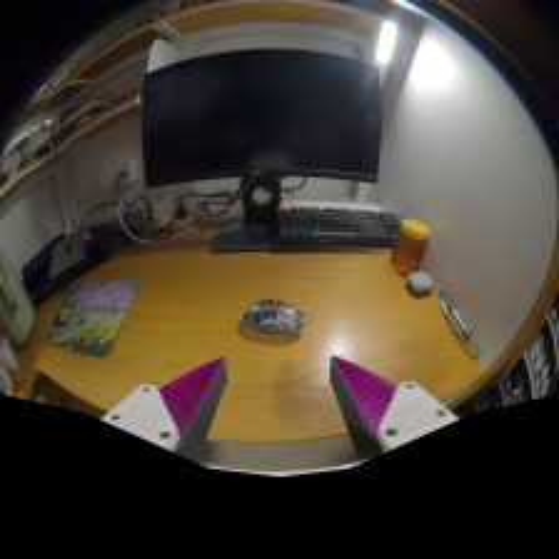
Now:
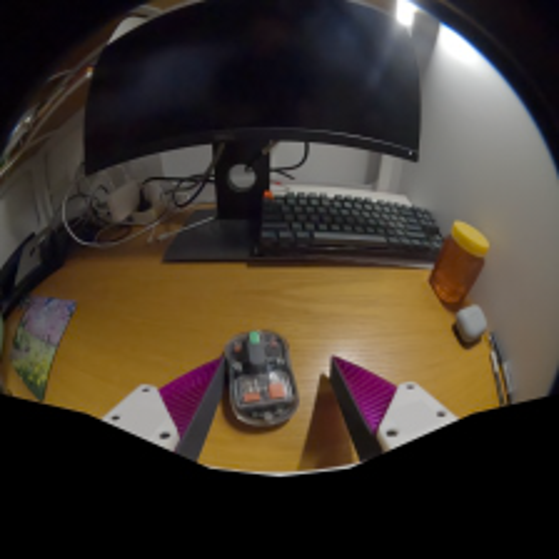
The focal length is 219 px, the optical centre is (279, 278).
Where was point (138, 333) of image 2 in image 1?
[206, 291]
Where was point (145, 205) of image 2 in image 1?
[183, 214]
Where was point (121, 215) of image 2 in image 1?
[164, 221]
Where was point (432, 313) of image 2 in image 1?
[391, 278]
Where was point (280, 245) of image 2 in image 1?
[291, 240]
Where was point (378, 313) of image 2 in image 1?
[352, 276]
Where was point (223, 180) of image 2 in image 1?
[249, 198]
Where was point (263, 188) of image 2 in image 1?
[276, 203]
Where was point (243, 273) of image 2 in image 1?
[268, 257]
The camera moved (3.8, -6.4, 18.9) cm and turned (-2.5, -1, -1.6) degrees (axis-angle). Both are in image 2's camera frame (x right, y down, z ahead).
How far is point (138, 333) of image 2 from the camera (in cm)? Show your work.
In image 1: (206, 291)
Lens distortion: too large to triangulate
Depth by eye ≈ 22.3 cm
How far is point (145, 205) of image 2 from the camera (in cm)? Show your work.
In image 1: (183, 214)
Lens distortion: too large to triangulate
Depth by eye ≈ 44.0 cm
